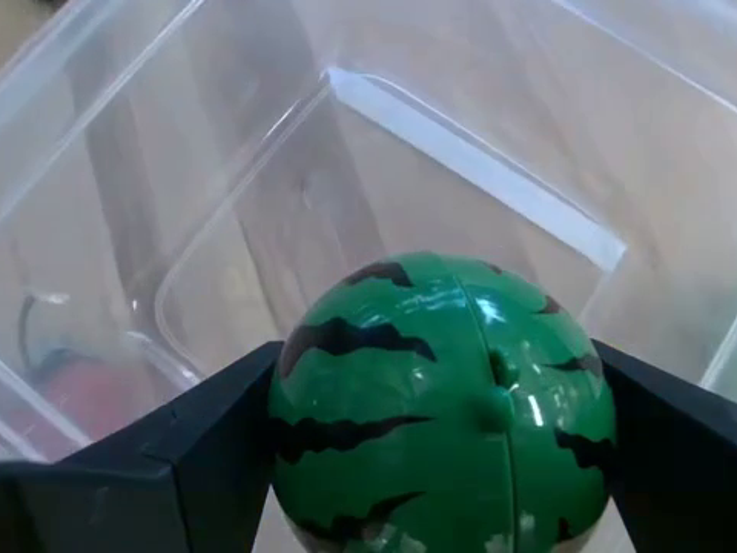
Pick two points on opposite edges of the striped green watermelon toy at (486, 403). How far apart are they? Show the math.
Physical span ≈ 5.4 cm
Edge pixels: (271, 403), (611, 403)
Span in the image = 611 - 271 = 340 px
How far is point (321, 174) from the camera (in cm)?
17.4
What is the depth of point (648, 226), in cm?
17.2
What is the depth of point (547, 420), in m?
0.07
